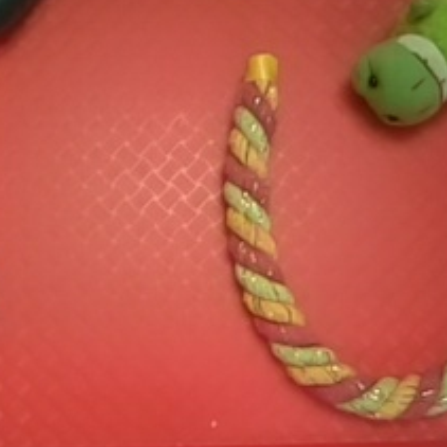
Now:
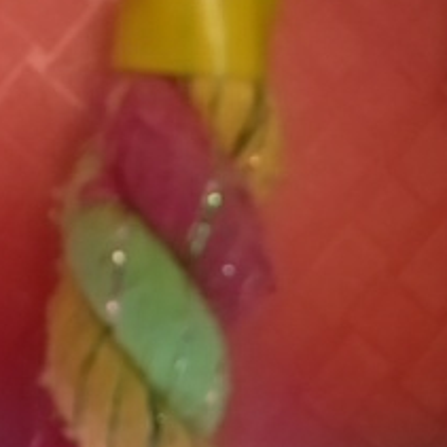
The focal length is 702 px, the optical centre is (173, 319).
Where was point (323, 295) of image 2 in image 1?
[299, 147]
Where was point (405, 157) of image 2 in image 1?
[321, 115]
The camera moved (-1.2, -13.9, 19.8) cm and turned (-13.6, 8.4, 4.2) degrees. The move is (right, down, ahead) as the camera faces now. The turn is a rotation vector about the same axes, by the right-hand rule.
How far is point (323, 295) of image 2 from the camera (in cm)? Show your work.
In image 1: (299, 147)
Lens distortion: small
Corrected for the turn = (299, 147) rotated by (13.6, -8.4, -4.2) degrees = (181, -46)
Parallax in y = -46 - 295 = -341 px
Pixels from centre = -46 - 319 = -365 px
Depth = (focal length × move down - pixels from centre × move ahead) / parallax = (702 × (-13.9) - (-365) × 19.8) / (-341) = (-9757.8 - (-7227)) / (-341) = -2530.8 / (-341) = 7.4 cm
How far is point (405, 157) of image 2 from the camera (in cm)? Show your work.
In image 1: (321, 115)
Lens distortion: small
Corrected for the turn = (321, 115) rotated by (13.6, -8.4, -4.2) degrees = (203, -85)
Parallax in y = -85 - 157 = -242 px
Pixels from centre = -85 - 319 = -404 px
Depth = (focal length × move down - pixels from centre × move ahead) / parallax = (702 × (-13.9) - (-404) × 19.8) / (-242) = (-9757.8 - (-7999.2)) / (-242) = -1758.6 / (-242) = 7.3 cm
